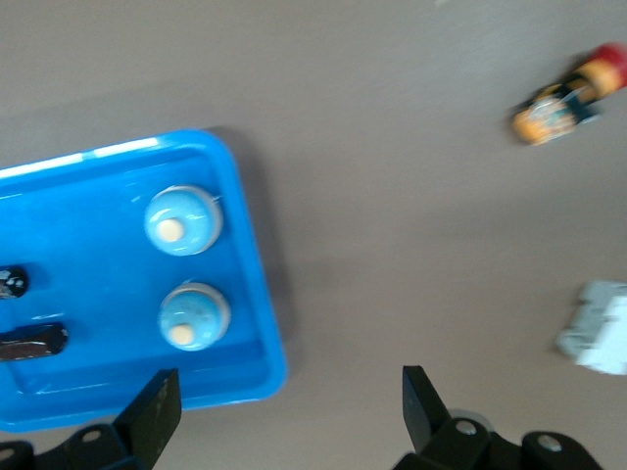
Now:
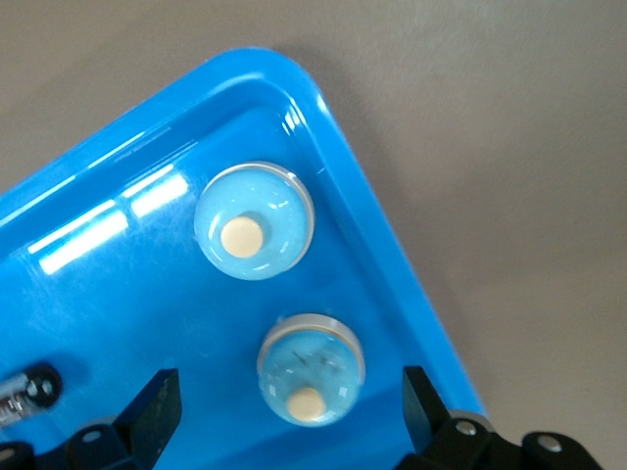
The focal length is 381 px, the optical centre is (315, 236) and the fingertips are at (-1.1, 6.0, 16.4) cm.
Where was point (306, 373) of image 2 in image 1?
[188, 316]
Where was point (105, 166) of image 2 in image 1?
[100, 163]
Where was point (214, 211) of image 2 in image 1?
[157, 211]
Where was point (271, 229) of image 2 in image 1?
[187, 230]
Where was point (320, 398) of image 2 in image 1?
[192, 333]
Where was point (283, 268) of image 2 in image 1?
[191, 253]
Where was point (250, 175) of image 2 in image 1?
[183, 196]
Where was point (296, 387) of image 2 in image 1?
[179, 323]
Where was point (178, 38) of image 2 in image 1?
[165, 102]
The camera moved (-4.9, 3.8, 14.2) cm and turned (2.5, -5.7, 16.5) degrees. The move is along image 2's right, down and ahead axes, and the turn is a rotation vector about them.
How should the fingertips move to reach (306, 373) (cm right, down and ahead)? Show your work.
Match in image 1: (188, 316)
Lens distortion: small
Without the rotation = (188, 316) rotated by (-2.5, 5.7, -16.5) degrees = (257, 358)
Parallax in x = 257 - 306 = -49 px
Pixels from centre = 257 - 315 = -58 px
Depth = (focal length · move right - pixels from centre · move ahead) / parallax = (381 · (-4.9) - (-58) · 14.2) / (-49) = (-1866.9 - (-823.6)) / (-49) = -1043.3 / (-49) = 21.3 cm
Right of the camera = (x - centre x) · depth / focal length = (306 - 315) · 21.3 / 381 = -0.5 cm
Down from the camera = (y - centre y) · depth / focal length = (373 - 236) · 21.3 / 381 = 7.7 cm
Offset = (right, down, depth) - fingertips = (-0.5, 7.7, 21.3) - (-1.1, 6.0, 16.4) = (0.6, 1.7, 4.9) cm
Would the fingertips close on that exact spot? no
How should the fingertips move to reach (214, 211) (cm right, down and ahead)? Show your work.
Match in image 1: (157, 211)
Lens distortion: small
Without the rotation = (157, 211) rotated by (-2.5, 5.7, -16.5) degrees = (201, 267)
Parallax in y = 267 - 211 = 56 px
Pixels from centre = 267 - 236 = 31 px
Depth = (focal length · move down - pixels from centre · move ahead) / parallax = (381 · 3.8 - 31 · 14.2) / 56 = (1447.8 - 440.2) / 56 = 1007.6 / 56 = 18.0 cm
Right of the camera = (x - centre x) · depth / focal length = (214 - 315) · 18.0 / 381 = -4.8 cm
Down from the camera = (y - centre y) · depth / focal length = (211 - 236) · 18.0 / 381 = -1.2 cm
Offset = (right, down, depth) - fingertips = (-4.8, -1.2, 18.0) - (-1.1, 6.0, 16.4) = (-3.7, -7.2, 1.6) cm
Would the fingertips close on that exact spot? no
